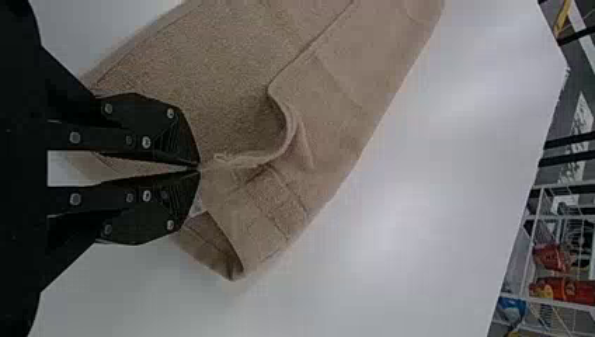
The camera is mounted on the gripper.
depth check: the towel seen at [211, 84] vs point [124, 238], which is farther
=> The towel seen at [211, 84], it's more distant.
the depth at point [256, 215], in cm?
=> The depth is 25.6 cm.
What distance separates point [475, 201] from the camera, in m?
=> 0.449 m from the camera.
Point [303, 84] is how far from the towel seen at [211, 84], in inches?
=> Close to 3.7 in.
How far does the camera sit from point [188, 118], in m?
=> Estimated at 0.250 m.
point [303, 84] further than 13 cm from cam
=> yep
